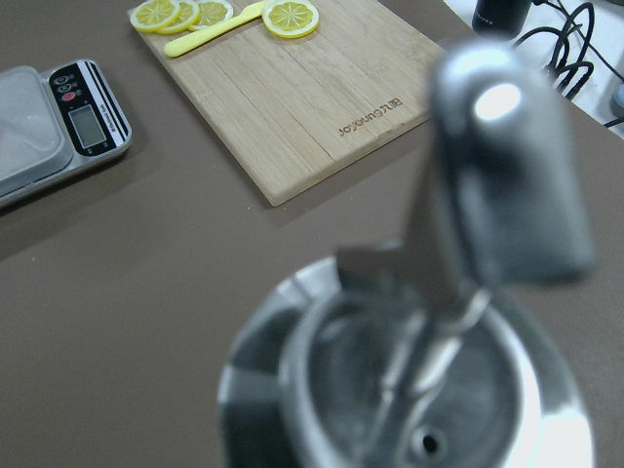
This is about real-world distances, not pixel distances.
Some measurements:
distance from the spot at (86, 445) to the spot at (283, 23) is roughly 423 millimeters
distance from the spot at (348, 190) to the spot at (14, 364) is roughly 287 millimeters
distance from the spot at (277, 253) to the spot at (583, 314) is roughly 230 millimeters
Of the pair the spot at (364, 29) and the spot at (86, 445), the one farther out is the spot at (364, 29).
The estimated depth of the spot at (348, 190) from the camera is 390 millimeters.
Between the spot at (14, 364) and the spot at (283, 23), the lens is nearest to the spot at (14, 364).
